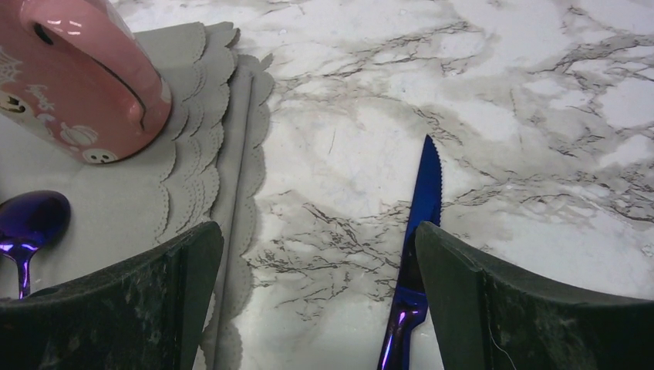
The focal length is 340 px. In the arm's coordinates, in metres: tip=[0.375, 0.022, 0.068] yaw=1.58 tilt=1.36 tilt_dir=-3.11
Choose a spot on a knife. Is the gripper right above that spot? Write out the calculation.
Knife: pixel (409, 306)
Where the gripper would land: (328, 261)
Error right in the image ≈ 0.044 m
Error up in the image ≈ -0.026 m
Image right, in the arm's axes = (cos(yaw), sin(yaw)) = (cos(1.58), sin(1.58)) = (-0.009, 1.000)
Image up, in the arm's axes = (-sin(yaw), cos(yaw)) = (-1.000, -0.009)
Move = error right * image right + error up * image up = 0.044 * (-0.009, 1.000) + (-0.026) * (-1.000, -0.009) = (0.026, 0.044) m
Goal = tip + move = (0.375, 0.022) + (0.026, 0.044) = (0.401, 0.066) m
Distance to move = sqrt(0.026^2 + 0.044^2) = 0.051 m
Lined up (within 0.02 m)? 0.051 >= 0.02, so no
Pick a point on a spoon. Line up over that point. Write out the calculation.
Spoon: pixel (35, 213)
Where the gripper would land: (328, 261)
Error right in the image ≈ -0.181 m
Error up in the image ≈ 0.029 m
Image right, in the arm's axes = (cos(yaw), sin(yaw)) = (cos(1.58), sin(1.58)) = (-0.009, 1.000)
Image up, in the arm's axes = (-sin(yaw), cos(yaw)) = (-1.000, -0.009)
Move = error right * image right + error up * image up = -0.181 * (-0.009, 1.000) + 0.029 * (-1.000, -0.009) = (-0.027, -0.181) m
Goal = tip + move = (0.375, 0.022) + (-0.027, -0.181) = (0.348, -0.159) m
Distance to move = sqrt((-0.027)^2 + (-0.181)^2) = 0.183 m
Already lined up (within 0.02 m)? 0.183 >= 0.02, so no
